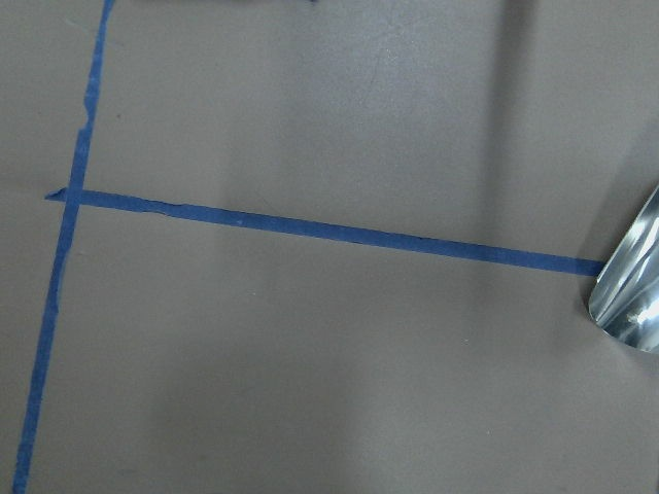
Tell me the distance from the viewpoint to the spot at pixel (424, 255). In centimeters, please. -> 30.8
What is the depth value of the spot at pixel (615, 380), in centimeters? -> 29.8
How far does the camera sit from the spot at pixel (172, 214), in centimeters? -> 31.5
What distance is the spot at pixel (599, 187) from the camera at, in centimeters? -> 30.6
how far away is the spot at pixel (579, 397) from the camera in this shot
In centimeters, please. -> 29.9
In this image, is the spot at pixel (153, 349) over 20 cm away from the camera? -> yes
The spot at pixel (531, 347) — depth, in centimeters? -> 30.2
